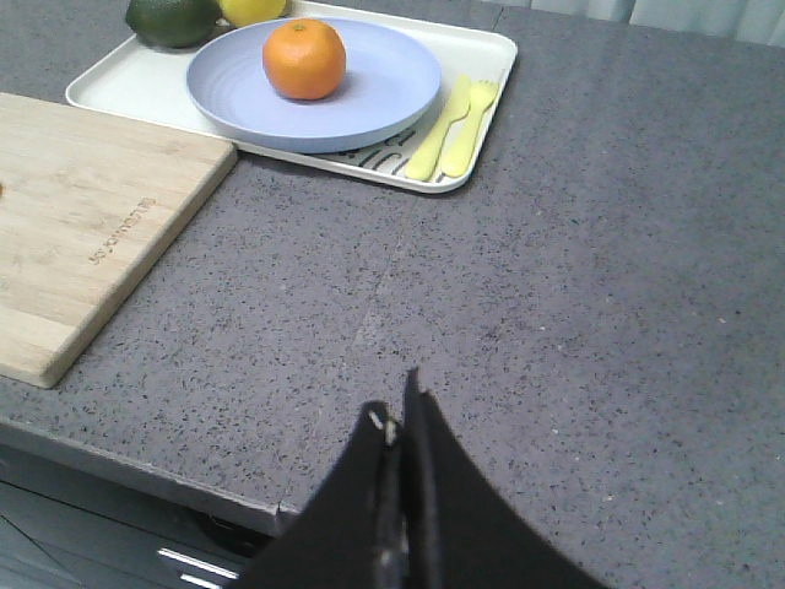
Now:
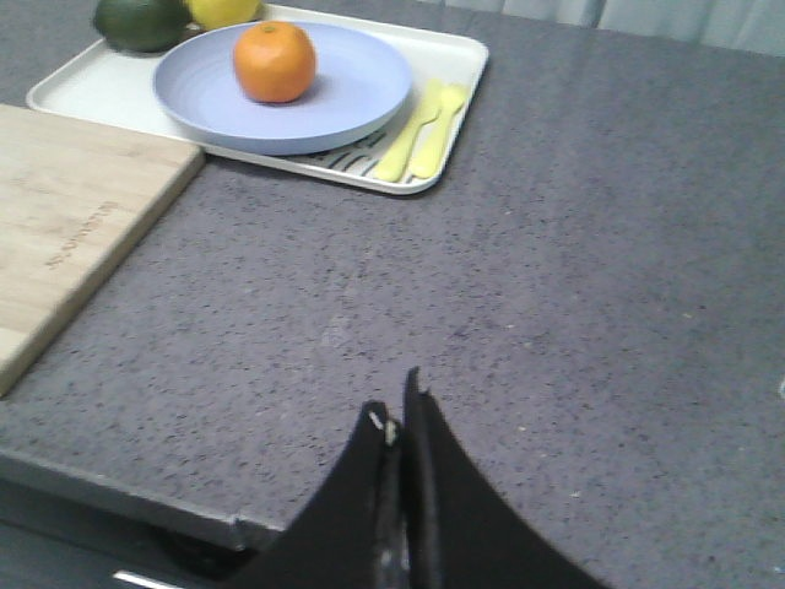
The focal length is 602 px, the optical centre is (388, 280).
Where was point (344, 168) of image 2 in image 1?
[374, 166]
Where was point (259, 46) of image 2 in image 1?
[289, 43]
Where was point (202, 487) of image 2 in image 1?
[245, 478]
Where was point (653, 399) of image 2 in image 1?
[686, 403]
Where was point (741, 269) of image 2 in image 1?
[776, 272]
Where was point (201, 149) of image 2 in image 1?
[235, 146]
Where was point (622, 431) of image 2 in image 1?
[655, 435]
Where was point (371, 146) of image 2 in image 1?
[401, 144]
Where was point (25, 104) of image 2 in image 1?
[63, 100]
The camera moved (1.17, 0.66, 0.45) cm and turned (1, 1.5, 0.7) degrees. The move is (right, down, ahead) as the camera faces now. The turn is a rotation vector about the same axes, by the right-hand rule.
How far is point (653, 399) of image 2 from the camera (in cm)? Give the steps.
In image 1: (686, 403)
Lens distortion: small
With the camera's turn undone = (686, 403) rotated by (-1, -1.5, -0.7) degrees = (669, 409)
Disparity in x = 669 - 653 = 16 px
Pixels from centre = 669 - 388 = 281 px
Depth = (focal length * move right - pixels from centre * move ahead) / disparity = (602 * 1.17 - 281 * 0.45) / 16 = (704.34 - 126.45) / 16 = 577.89 / 16 = 36.1 cm
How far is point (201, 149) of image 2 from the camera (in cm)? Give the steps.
In image 1: (235, 146)
Lens distortion: small
With the camera's turn undone = (235, 146) rotated by (-1, -1.5, -0.7) degrees = (217, 158)
Disparity in x = 217 - 201 = 16 px
Pixels from centre = 217 - 388 = -171 px
Depth = (focal length * move right - pixels from centre * move ahead) / disparity = (602 * 1.17 - (-171) * 0.45) / 16 = (704.34 - (-76.95)) / 16 = 781.29 / 16 = 48.8 cm
